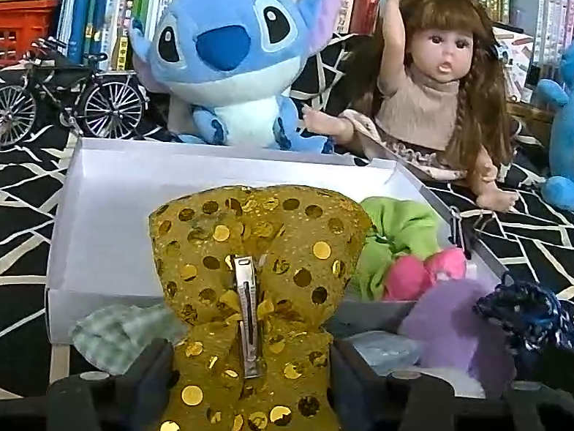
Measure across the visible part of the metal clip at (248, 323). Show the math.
Actual span ~ 3.4 cm
Edge pixels: (243, 257), (253, 376)
Span in the image = sqrt((253 - 243)**2 + (376 - 257)**2) = 119 px
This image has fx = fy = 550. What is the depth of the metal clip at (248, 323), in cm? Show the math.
Depth = focal length * actual span / span in the image = 550 * 3.4 / 119 = 15.7 cm
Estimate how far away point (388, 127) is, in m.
0.59
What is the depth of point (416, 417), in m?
0.08
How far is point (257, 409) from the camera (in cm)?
13.7
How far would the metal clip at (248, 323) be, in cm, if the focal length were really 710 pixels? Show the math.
Depth = focal length * actual span / span in the image = 710 * 3.4 / 119 = 20.3 cm
